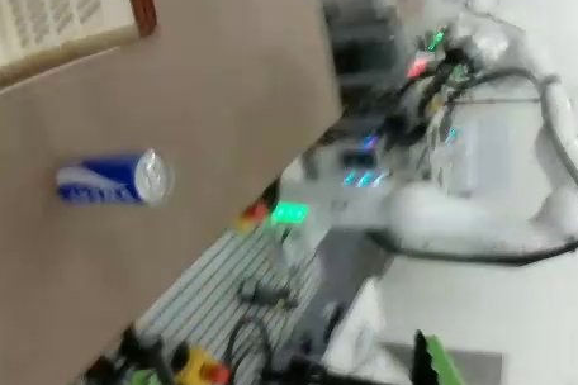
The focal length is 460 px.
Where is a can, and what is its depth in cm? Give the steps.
Position in the image: (126, 177)
Edge pixels: (114, 156), (114, 203)
Size in the image = 203 - 156 = 47 px
Actual size ≈ 4.5 cm
Distance = focal length * actual size / size in the image = 460 * 4.5 / 47 = 44.0 cm
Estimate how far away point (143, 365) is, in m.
0.745
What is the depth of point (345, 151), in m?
3.145
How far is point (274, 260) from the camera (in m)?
1.132
